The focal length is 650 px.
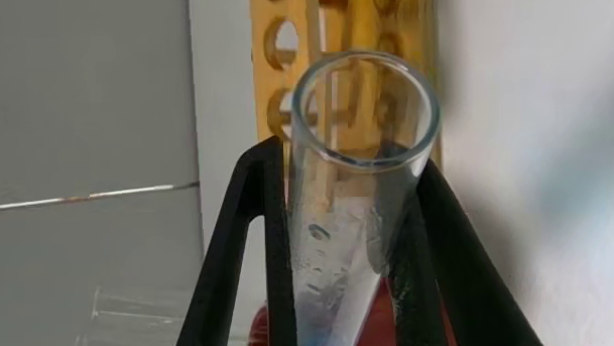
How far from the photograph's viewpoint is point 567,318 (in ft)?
0.947

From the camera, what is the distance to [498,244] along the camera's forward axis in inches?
12.27

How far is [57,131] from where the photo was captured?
0.421 metres

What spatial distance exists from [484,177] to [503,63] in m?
0.054

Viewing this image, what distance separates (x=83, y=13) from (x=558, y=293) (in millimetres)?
336

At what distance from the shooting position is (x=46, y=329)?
1.378 feet

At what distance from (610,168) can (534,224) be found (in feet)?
0.138

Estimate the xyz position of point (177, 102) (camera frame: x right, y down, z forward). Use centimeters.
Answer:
(-9.7, -5.3, 48.4)

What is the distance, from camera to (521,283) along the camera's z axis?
0.998 feet

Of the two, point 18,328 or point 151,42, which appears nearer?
point 18,328

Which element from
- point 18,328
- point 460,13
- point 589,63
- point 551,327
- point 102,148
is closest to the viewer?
point 589,63

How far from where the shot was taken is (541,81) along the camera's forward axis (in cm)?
28.8

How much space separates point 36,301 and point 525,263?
30.2 centimetres

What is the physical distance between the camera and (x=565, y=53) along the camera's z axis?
0.279 m

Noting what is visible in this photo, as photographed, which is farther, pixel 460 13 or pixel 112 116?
pixel 112 116

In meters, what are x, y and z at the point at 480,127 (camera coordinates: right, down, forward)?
(0.082, -0.021, 0.313)

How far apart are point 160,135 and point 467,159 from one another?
0.242 metres

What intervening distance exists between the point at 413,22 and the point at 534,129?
0.078 m

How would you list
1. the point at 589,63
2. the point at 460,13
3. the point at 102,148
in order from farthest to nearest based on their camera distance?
the point at 102,148
the point at 460,13
the point at 589,63

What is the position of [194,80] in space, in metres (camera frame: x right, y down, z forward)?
(-0.086, -0.070, 0.492)

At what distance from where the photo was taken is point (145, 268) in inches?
18.54

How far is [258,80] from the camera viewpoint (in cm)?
29.0
